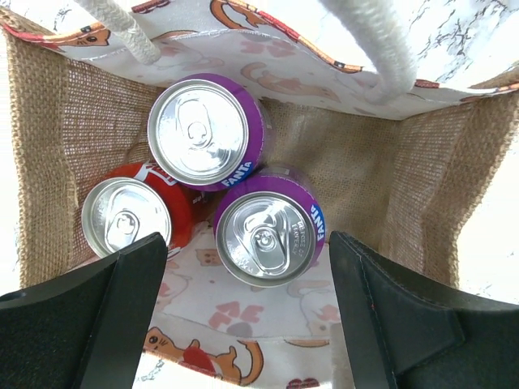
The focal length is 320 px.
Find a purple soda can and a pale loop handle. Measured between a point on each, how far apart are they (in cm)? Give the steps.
Purple soda can: pixel (208, 127), depth ≈ 16.3 cm
Pale loop handle: pixel (134, 44), depth ≈ 13.3 cm
Gap in the image plane ≈ 3.9 cm
Depth gap = 16.3 - 13.3 = 3.0 cm
Total distance = sqrt(gap in the image plane^2 + depth gap^2) = sqrt(3.9^2 + 3.0^2) = 4.9 cm
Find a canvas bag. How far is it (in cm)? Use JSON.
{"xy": [401, 184], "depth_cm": 19.5}
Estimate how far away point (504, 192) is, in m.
0.259
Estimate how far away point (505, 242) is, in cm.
26.7
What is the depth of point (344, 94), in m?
0.197
